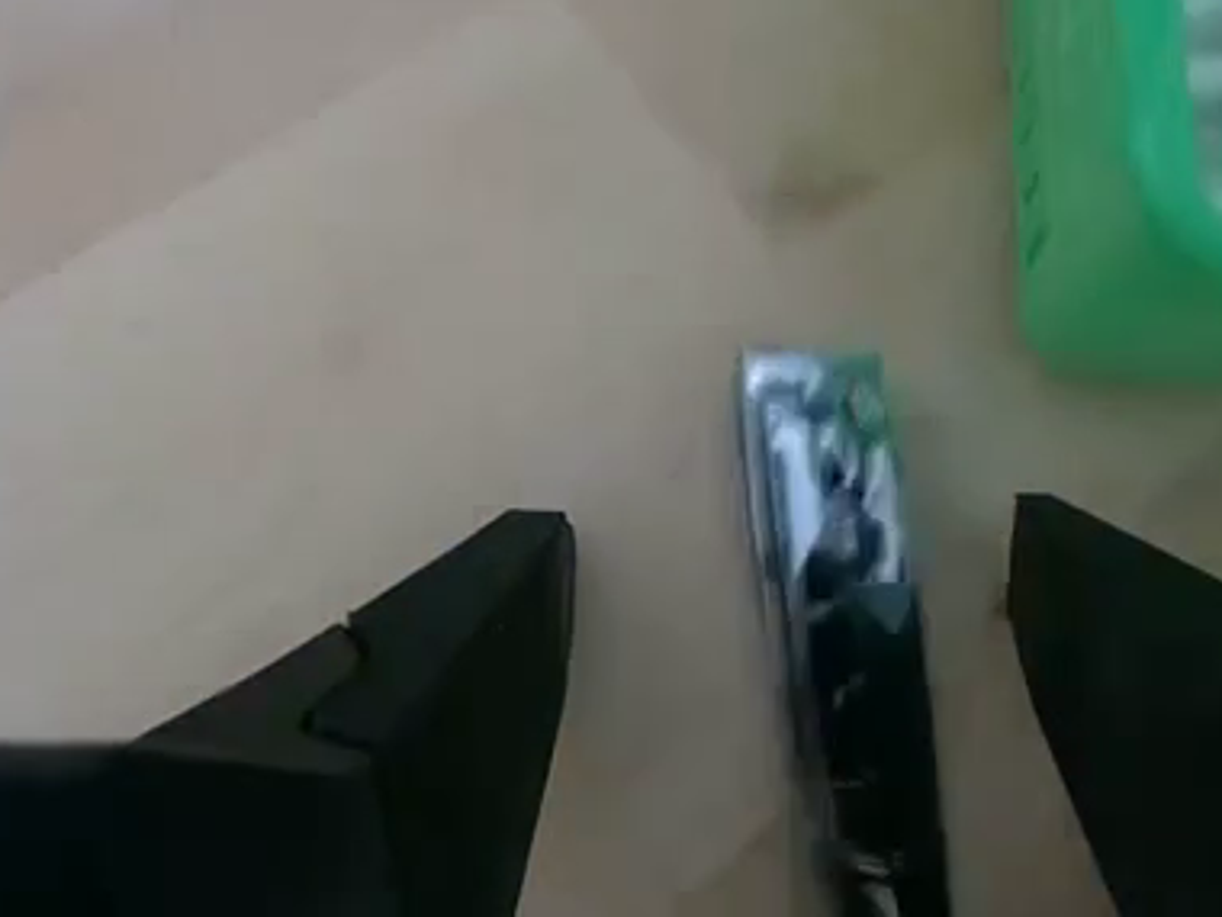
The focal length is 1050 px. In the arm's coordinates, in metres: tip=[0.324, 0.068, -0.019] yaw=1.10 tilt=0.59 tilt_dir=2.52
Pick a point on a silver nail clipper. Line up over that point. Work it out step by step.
Silver nail clipper: pixel (818, 423)
Going straight down, the gripper lands at: (783, 531)
Error right in the picture ≈ 0.003 m
Error up in the picture ≈ 0.010 m
Picture right, in the arm's axes = (cos(yaw), sin(yaw)) = (cos(1.10), sin(1.10)) = (0.454, 0.891)
Picture up, in the arm's axes = (-sin(yaw), cos(yaw)) = (-0.891, 0.454)
Move = error right * picture right + error up * picture up = 0.003 * (0.454, 0.891) + 0.010 * (-0.891, 0.454) = (-0.008, 0.007) m
Target = tip + move = (0.324, 0.068) + (-0.008, 0.007) = (0.316, 0.075) m
Length of the move = sqrt((-0.008)^2 + 0.007^2) = 0.011 m
Lined up to begin with (within 0.02 m)? 0.011 < 0.02, so yes
